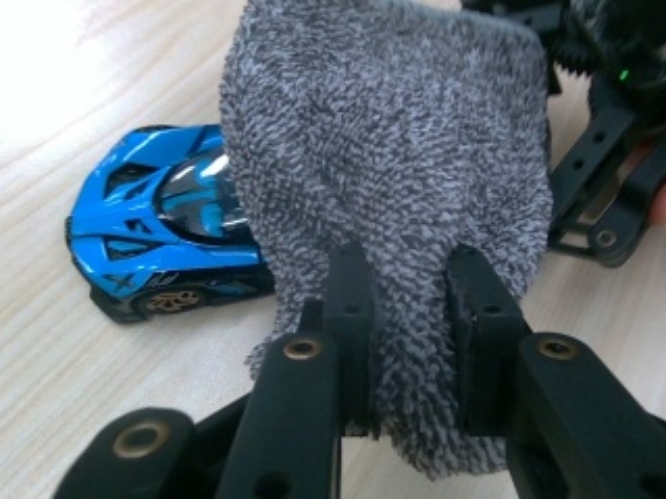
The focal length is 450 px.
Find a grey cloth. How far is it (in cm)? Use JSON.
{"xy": [386, 90], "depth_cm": 12.6}
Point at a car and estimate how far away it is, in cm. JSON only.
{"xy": [167, 258], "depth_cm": 14.6}
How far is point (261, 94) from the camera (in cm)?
12.7
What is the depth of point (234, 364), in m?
0.156
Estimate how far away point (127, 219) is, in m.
0.152
